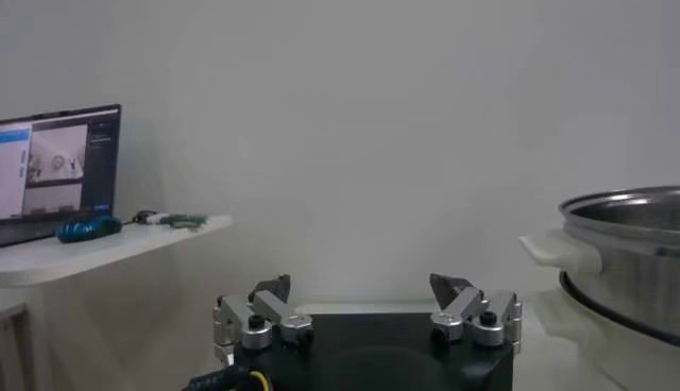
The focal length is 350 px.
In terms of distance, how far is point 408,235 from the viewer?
2.244 ft

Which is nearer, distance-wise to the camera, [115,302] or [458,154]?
[458,154]

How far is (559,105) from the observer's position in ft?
1.956

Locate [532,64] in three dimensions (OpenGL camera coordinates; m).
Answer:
(0.328, 0.232, -0.598)

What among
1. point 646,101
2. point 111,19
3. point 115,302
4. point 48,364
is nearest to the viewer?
point 646,101

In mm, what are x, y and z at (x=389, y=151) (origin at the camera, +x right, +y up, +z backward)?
(88, 91, -671)

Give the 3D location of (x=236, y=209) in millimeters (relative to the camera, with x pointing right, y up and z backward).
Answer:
(-232, -24, -758)

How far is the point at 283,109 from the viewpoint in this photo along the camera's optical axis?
2.322 ft

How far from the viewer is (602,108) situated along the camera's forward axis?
582 millimetres

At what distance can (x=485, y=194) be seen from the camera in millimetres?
642

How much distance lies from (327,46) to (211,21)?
10.19 inches

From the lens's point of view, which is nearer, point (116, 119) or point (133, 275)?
point (116, 119)

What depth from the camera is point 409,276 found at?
27.33 inches

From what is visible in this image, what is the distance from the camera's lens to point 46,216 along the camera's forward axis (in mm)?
693

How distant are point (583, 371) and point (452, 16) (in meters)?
0.573

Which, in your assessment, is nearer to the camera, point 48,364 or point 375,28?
point 375,28

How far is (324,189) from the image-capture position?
70.9cm

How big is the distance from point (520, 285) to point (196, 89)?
765 mm

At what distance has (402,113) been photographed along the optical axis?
657 mm

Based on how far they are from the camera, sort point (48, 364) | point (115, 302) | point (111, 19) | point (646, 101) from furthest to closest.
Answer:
point (48, 364) > point (115, 302) > point (111, 19) > point (646, 101)

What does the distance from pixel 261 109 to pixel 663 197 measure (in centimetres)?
64.7

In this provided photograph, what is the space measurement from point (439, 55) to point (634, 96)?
0.325 meters

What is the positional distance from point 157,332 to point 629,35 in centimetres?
112.4
